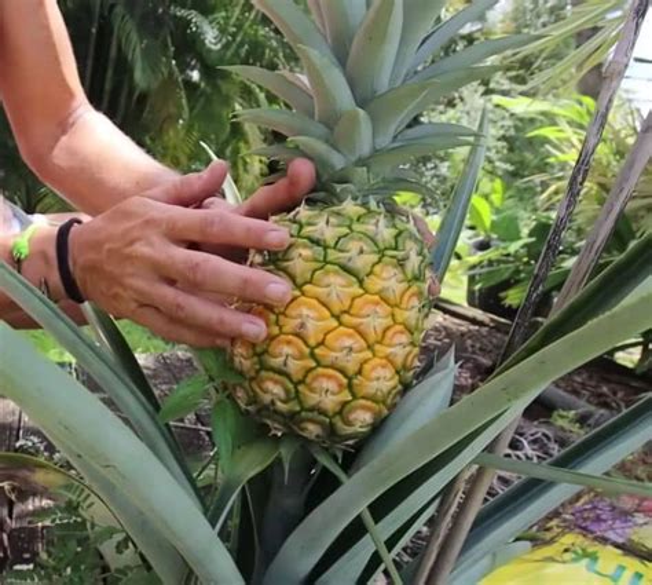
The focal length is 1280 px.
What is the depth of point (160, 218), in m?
0.889
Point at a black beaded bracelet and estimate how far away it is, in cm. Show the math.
Pixel: (66, 262)
Edges: (63, 223), (74, 302)
Span in pixels = √((74 - 63)² + (302 - 223)²) = 80 px
Real span ≈ 6.0 cm
Depth = focal length × real span / span in pixels = 1280 × 6.0 / 80 = 96.0 cm
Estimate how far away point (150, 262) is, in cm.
88.7
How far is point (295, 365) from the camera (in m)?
0.867
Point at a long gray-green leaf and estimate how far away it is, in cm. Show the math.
Pixel: (460, 204)
Edges: (439, 281), (486, 108)
Span in pixels = √((486 - 439)² + (281 - 108)²) = 179 px
Real span ≈ 14.4 cm
Depth = focal length × real span / span in pixels = 1280 × 14.4 / 179 = 103.0 cm
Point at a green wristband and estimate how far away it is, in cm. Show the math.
Pixel: (22, 245)
Edges: (17, 269), (33, 223)
Span in pixels = √((33 - 17)² + (269 - 223)²) = 49 px
Real span ≈ 3.9 cm
Depth = focal length × real span / span in pixels = 1280 × 3.9 / 49 = 101.9 cm
